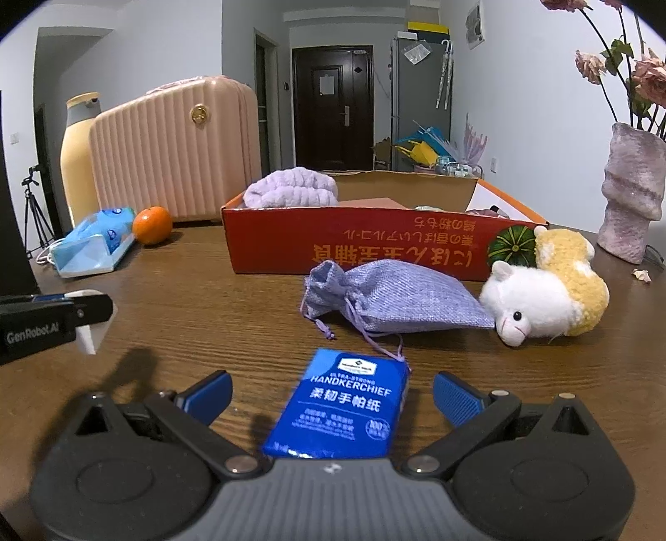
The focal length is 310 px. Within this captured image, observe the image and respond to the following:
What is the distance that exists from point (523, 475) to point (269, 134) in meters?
4.172

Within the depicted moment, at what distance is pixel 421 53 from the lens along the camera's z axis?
81.62 inches

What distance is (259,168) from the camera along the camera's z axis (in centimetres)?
51.3

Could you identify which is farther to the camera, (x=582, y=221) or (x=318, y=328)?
(x=582, y=221)

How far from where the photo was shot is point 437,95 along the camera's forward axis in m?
2.294

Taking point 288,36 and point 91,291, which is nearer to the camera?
point 91,291

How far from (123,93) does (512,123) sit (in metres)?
3.342

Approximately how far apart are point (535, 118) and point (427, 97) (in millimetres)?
1722

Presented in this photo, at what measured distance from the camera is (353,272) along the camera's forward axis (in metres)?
0.230

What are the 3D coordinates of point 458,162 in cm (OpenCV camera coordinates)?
(91.0, -100.7, 197.1)

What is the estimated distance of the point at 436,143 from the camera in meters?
2.131

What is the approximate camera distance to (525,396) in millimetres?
169

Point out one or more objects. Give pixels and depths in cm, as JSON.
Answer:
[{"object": "table", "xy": [207, 299], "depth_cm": 27.4}, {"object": "red box", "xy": [353, 245], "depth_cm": 28.5}]

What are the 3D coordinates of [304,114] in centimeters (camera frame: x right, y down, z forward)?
(-43.5, -278.8, 404.0)

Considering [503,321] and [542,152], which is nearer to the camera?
[503,321]

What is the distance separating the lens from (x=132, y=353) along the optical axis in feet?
0.687

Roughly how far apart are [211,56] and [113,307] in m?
2.839

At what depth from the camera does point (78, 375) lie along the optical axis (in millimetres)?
183
